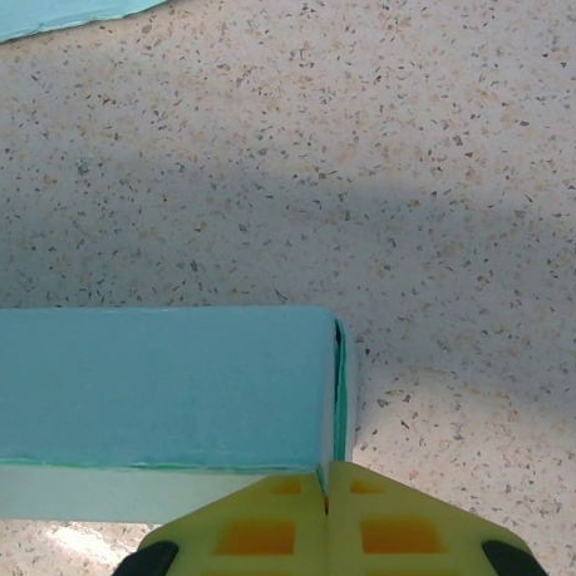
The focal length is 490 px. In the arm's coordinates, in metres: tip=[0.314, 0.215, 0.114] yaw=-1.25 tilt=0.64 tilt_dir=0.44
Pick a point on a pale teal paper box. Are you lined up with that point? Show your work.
Pale teal paper box: at (85, 414)
Spot straight below the gripper: (350, 437)
Gap right in the image ~ -0.042 m
Gap up in the image ~ 0.014 m
Image right, in the arm's axes = (cos(yaw), sin(yaw)) = (cos(-1.25), sin(-1.25)) = (0.315, -0.949)
Image up, in the arm's axes = (-sin(yaw), cos(yaw)) = (0.949, 0.315)
Move = gap right * image right + gap up * image up = -0.042 * (0.315, -0.949) + 0.014 * (0.949, 0.315) = (0.000, 0.044) m
Goal = tip + move = (0.314, 0.215) + (0.000, 0.044) = (0.314, 0.259) m
Length of the move = sqrt(0.000**2 + 0.044**2) = 0.044 m
Lined up (within 0.02 m)? 0.044 >= 0.02, so no
